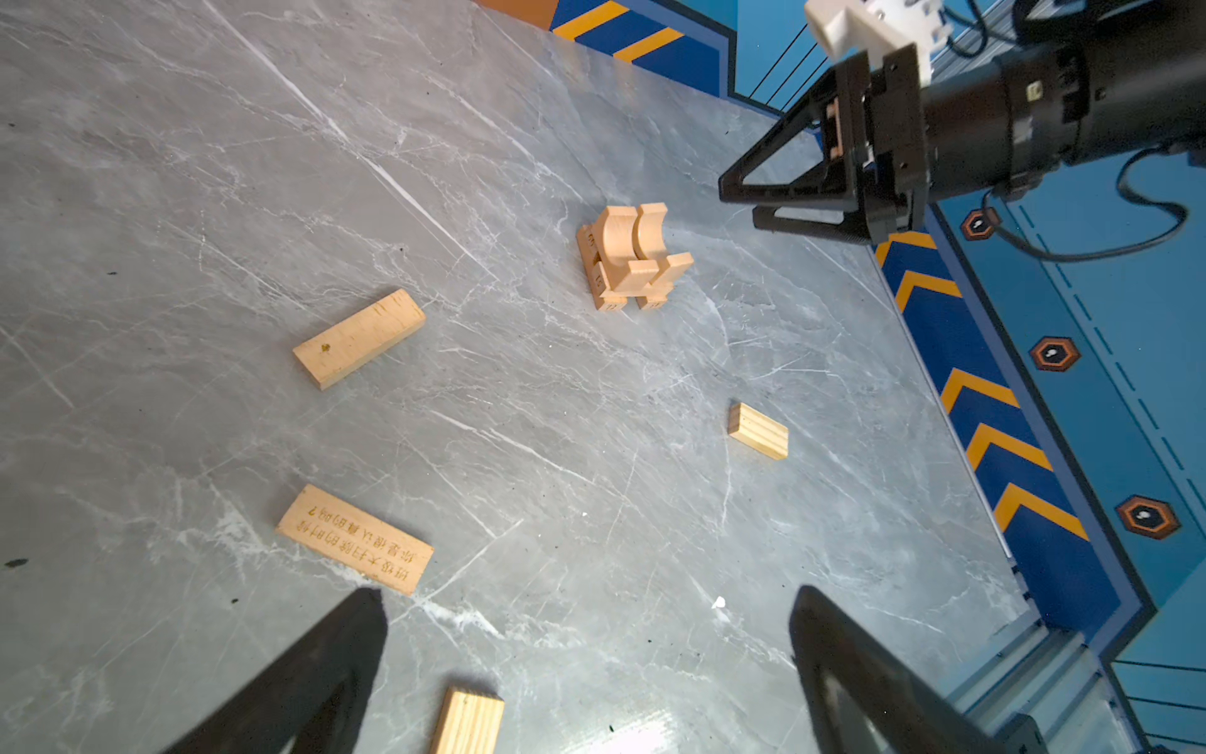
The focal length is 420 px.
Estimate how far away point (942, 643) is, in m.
0.421
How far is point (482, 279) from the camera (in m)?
0.334
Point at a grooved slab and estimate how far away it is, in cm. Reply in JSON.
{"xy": [467, 721], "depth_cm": 21.8}
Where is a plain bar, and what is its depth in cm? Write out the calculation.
Location: (358, 340)
Opposite edges: (348, 317), (374, 358)
Span in the image = √((374 − 348)² + (358 − 317)²) = 49 px
Real span ≈ 2.9 cm
Depth = focal length × real span ÷ span in the image = 420 × 2.9 ÷ 49 = 24.9 cm
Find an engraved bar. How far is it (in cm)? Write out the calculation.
Location: (355, 539)
Opposite edges: (290, 506), (422, 572)
Span in the image = √((422 − 290)² + (572 − 506)²) = 148 px
Real span ≈ 7.5 cm
Depth = focal length × real span ÷ span in the image = 420 × 7.5 ÷ 148 = 21.3 cm
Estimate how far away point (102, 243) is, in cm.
23.4
